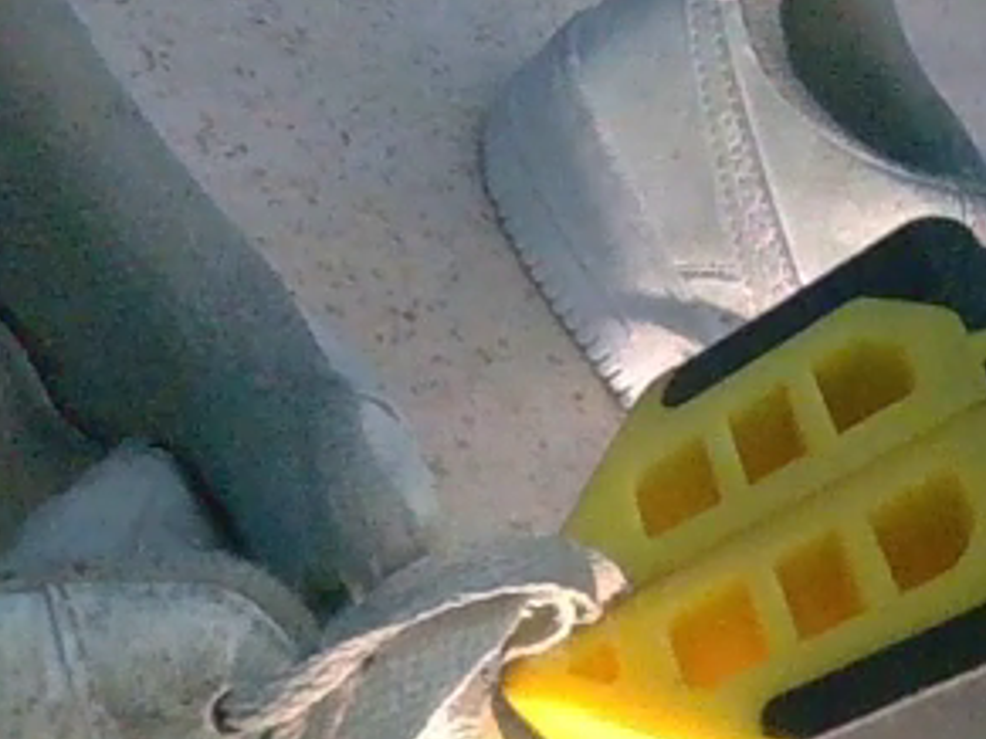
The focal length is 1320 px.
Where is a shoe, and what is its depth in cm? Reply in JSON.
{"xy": [723, 127], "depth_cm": 28.6}
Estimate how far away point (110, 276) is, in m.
0.154
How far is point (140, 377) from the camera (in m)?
0.155
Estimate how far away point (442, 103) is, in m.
0.346
